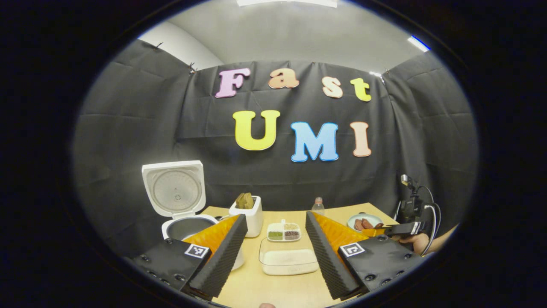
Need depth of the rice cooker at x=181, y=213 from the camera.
about 43.5 cm
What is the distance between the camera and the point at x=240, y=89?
about 98.6 cm
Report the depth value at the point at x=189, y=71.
about 96.2 cm
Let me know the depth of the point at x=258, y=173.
about 99.6 cm
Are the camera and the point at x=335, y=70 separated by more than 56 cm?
yes
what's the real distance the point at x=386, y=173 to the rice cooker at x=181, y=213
about 134.8 cm
